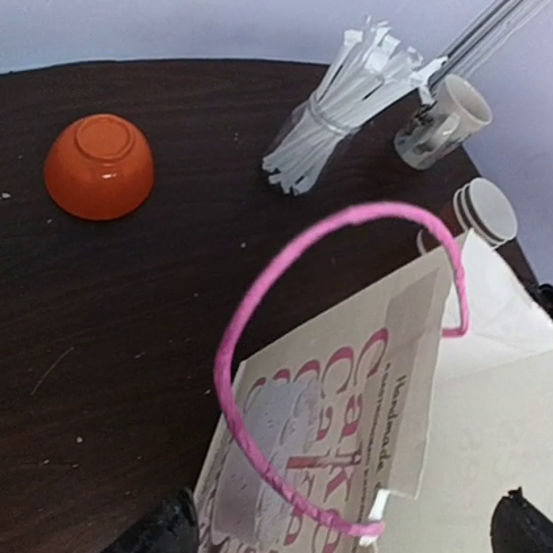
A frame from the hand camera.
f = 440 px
Compared with the left side of the image, does the right side show more or less of the paper bag @ (x=394, y=386)?
=> more
Suppose the paper bag @ (x=394, y=386) moved straight down the image without any sideways drift. Would it end up in the left half of the frame?
=> no
To keep a napkin apart from the small orange bowl @ (x=99, y=163), which side of the photo, right or left, should it be placed on?
=> right
If the small orange bowl @ (x=99, y=163) were pushed directly toward the centre of the photo, which way would it move in the image, right or left?
=> right
